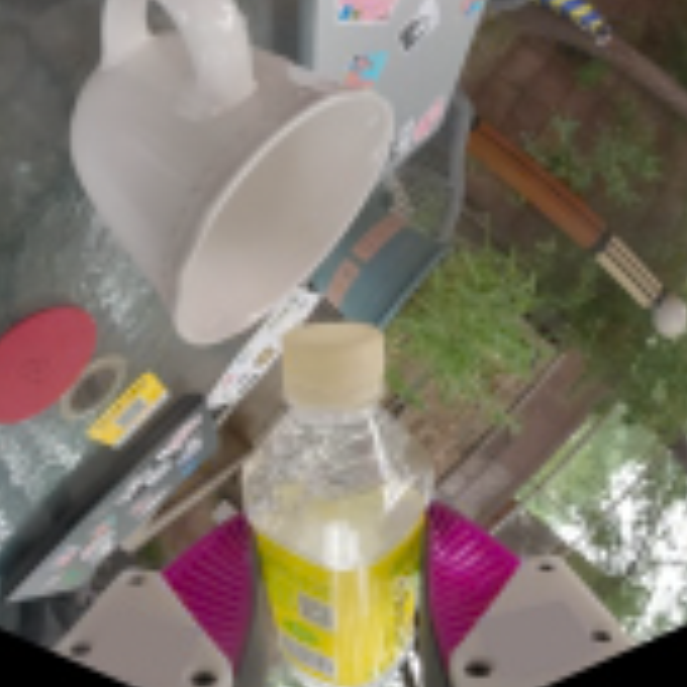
The range from the camera to the capped bottle at column 335, row 517 is 101 mm.
The range from the camera to pixel column 184, row 416 is 441 mm.
The range from the camera to the white mug at column 194, row 138 is 103 mm.
The range from the camera to pixel column 325, row 548 is 101 mm.
The range from the camera to pixel column 457, row 537 is 113 mm.
